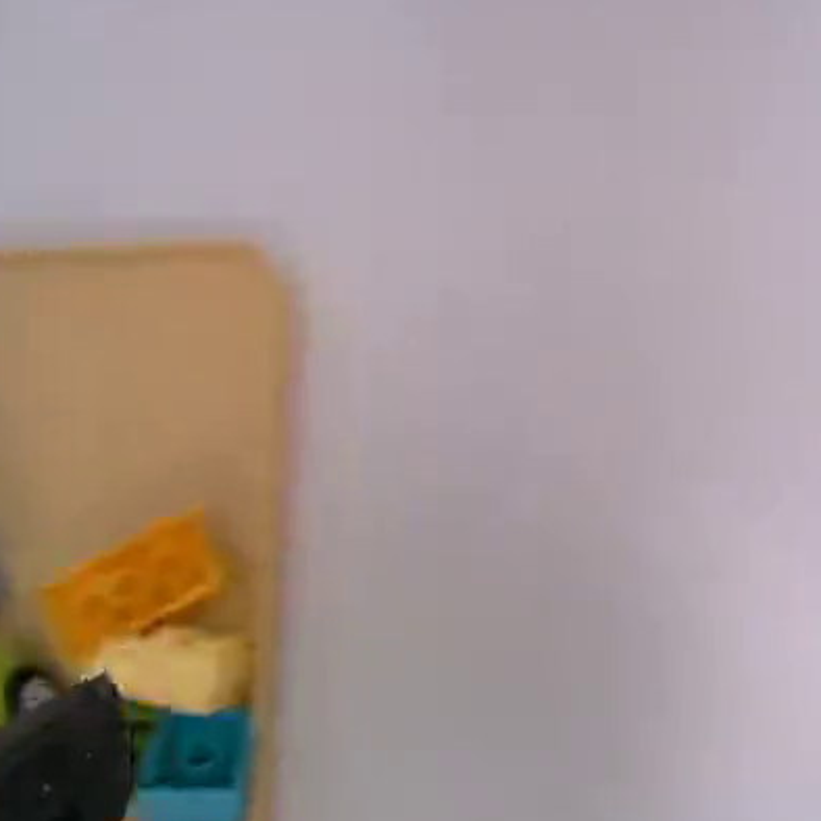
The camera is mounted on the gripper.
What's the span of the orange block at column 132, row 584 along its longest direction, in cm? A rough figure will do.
Roughly 7 centimeters.
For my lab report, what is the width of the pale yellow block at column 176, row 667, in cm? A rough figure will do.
Roughly 3 centimeters.
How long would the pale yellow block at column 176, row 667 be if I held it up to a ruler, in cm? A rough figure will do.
Roughly 5 centimeters.
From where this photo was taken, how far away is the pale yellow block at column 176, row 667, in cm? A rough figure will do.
Roughly 28 centimeters.
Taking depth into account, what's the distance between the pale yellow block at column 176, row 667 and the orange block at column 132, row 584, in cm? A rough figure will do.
Roughly 4 centimeters.
